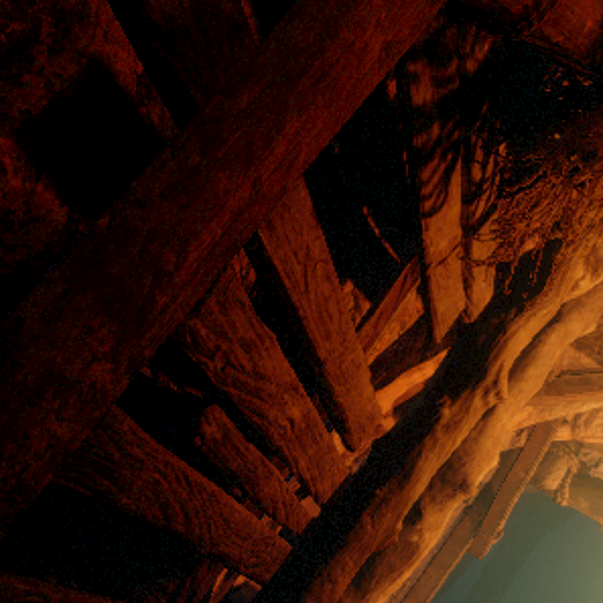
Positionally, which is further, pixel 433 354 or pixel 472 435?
pixel 472 435

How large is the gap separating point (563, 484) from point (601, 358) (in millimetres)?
2027

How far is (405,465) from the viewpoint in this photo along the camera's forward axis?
11.2 feet

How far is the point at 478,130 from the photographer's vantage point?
8.12 ft

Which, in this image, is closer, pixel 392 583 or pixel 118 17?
pixel 118 17

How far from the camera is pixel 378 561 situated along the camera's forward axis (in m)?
4.25

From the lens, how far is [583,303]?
16.2ft

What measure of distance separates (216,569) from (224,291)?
5.33 ft

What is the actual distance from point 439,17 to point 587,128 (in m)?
0.88

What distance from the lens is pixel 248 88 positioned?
1383mm

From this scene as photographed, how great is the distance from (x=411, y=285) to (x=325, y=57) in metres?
1.75

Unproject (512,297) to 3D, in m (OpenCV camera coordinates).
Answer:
(1.14, -0.01, 3.82)

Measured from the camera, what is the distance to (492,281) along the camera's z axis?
3.68m

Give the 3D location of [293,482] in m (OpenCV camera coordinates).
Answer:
(-0.07, 1.13, 3.99)

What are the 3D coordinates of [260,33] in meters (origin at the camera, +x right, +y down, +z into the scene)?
(-0.13, -0.79, 1.98)

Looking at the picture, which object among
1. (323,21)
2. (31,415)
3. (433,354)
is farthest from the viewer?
(433,354)

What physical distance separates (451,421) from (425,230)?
1283mm

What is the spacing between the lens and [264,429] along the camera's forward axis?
2.38 meters

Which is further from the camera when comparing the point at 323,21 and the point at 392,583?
the point at 392,583

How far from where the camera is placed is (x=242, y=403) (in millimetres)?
2146

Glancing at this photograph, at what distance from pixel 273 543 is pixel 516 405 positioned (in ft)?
7.73

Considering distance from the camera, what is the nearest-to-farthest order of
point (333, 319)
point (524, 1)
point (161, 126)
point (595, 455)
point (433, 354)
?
point (524, 1)
point (161, 126)
point (333, 319)
point (433, 354)
point (595, 455)

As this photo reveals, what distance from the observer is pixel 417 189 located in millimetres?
2457
